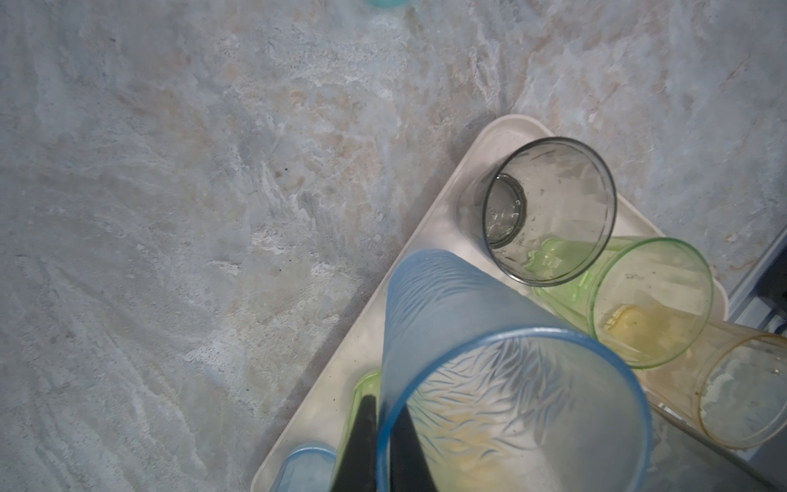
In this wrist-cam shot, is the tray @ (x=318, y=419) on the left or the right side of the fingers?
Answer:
left
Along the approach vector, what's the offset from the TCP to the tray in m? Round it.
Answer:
approx. 0.09 metres
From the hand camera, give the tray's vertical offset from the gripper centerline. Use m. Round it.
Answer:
0.15 metres down
